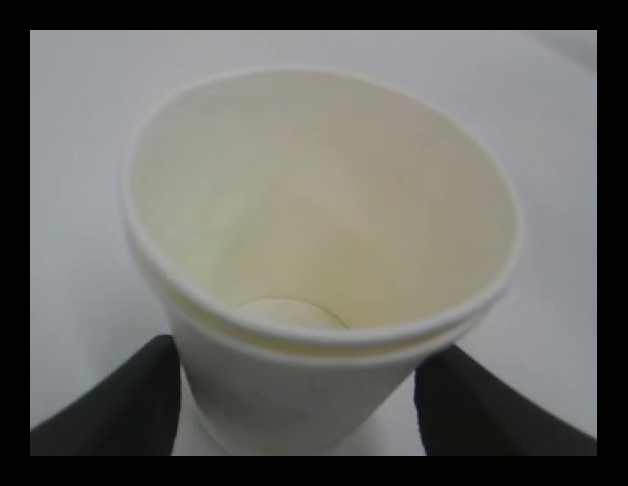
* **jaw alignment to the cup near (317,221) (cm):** right 1 / up 3
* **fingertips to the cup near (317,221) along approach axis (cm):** 3
